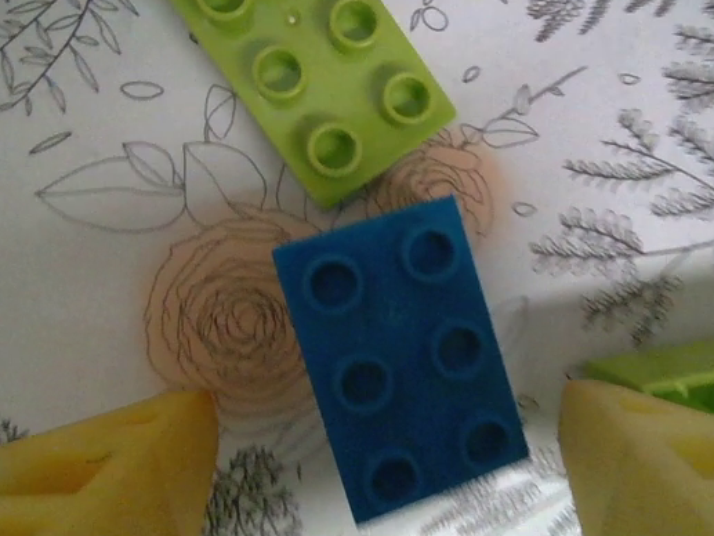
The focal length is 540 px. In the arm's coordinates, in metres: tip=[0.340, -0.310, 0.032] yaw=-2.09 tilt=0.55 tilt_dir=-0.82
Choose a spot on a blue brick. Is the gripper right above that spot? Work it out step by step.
Blue brick: at (399, 359)
Where the gripper would land: (387, 411)
Gap right in the image ≈ 0.001 m
Gap up in the image ≈ 0.011 m
Image right, in the arm's axes = (cos(yaw), sin(yaw)) = (cos(-2.09), sin(-2.09)) = (-0.496, -0.868)
Image up, in the arm's axes = (-sin(yaw), cos(yaw)) = (0.868, -0.496)
Move = gap right * image right + gap up * image up = 0.001 * (-0.496, -0.868) + 0.011 * (0.868, -0.496) = (0.009, -0.006) m
Goal = tip + move = (0.340, -0.310) + (0.009, -0.006) = (0.349, -0.316) m
Length of the move = sqrt(0.009^2 + (-0.006)^2) = 0.011 m
Lined up (within 0.02 m)? 0.011 < 0.02, so yes
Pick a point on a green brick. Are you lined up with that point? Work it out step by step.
Green brick: at (287, 28)
Where the gripper would land: (387, 411)
Gap right in the image ≈ -0.017 m
Gap up in the image ≈ 0.068 m
Image right, in the arm's axes = (cos(yaw), sin(yaw)) = (cos(-2.09), sin(-2.09)) = (-0.496, -0.868)
Image up, in the arm's axes = (-sin(yaw), cos(yaw)) = (0.868, -0.496)
Move = gap right * image right + gap up * image up = -0.017 * (-0.496, -0.868) + 0.068 * (0.868, -0.496) = (0.067, -0.019) m
Goal = tip + move = (0.340, -0.310) + (0.067, -0.019) = (0.407, -0.329) m
Length of the move = sqrt(0.067^2 + (-0.019)^2) = 0.070 m
Lined up (within 0.02 m)? 0.070 >= 0.02, so no
